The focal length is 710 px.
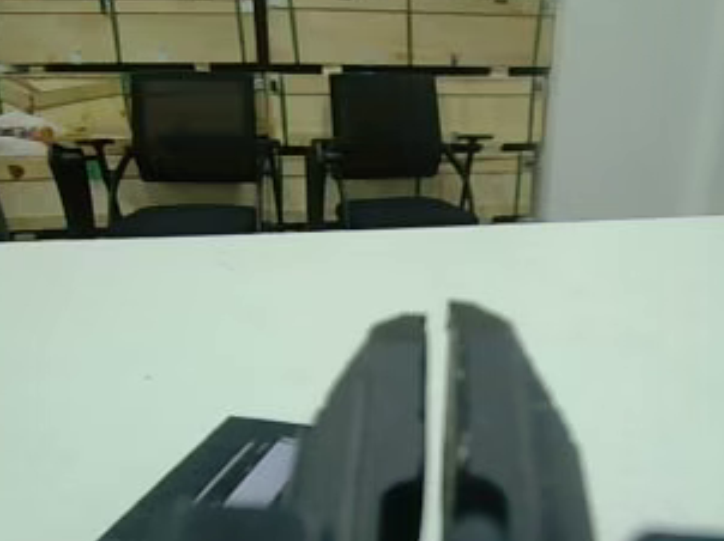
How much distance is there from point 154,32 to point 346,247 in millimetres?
2522

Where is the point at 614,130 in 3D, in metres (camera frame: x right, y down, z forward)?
(0.966, -0.531, 2.751)

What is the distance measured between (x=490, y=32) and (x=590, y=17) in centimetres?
38.4

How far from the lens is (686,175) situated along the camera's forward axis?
2799 millimetres

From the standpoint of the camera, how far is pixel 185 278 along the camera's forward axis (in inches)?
20.04

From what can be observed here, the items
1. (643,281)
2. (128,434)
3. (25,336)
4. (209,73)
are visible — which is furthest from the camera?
(209,73)

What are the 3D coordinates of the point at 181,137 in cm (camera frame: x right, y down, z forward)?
(-61.7, -44.5, 261.0)

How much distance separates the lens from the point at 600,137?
2.755 m

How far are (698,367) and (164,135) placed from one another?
97.20 inches

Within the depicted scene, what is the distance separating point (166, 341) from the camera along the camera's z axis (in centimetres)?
38.5

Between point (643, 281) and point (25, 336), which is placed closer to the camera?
point (25, 336)

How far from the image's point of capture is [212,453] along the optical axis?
0.726 ft

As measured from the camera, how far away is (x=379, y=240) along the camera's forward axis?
627mm

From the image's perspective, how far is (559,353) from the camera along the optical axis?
1.169 ft

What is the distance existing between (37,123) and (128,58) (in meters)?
0.407

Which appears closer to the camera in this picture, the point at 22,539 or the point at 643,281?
the point at 22,539

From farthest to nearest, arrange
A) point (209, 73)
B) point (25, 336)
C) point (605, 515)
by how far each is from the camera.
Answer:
point (209, 73), point (25, 336), point (605, 515)

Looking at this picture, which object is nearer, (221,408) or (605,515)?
(605,515)

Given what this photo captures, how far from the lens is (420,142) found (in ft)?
8.848

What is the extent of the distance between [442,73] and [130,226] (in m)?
1.304

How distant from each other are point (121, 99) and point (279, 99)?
0.587 metres

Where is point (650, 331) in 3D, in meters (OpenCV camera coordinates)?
(0.164, 0.034, 0.390)

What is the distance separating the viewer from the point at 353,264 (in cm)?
54.5
